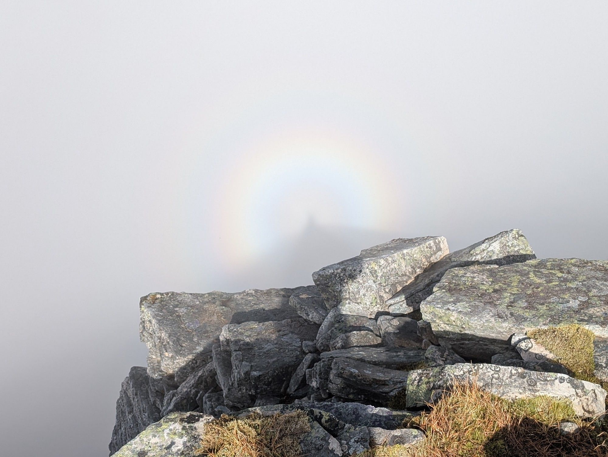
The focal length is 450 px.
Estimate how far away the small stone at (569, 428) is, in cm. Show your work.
Endpoints: (558, 429), (579, 428)
Actual span ≈ 36.2 cm
Apparent span = √((579 − 558)² + (429 − 428)²) = 21 px
Depth = focal length × actual span ÷ apparent span = 450 × 36.2 ÷ 21 = 775.7 cm
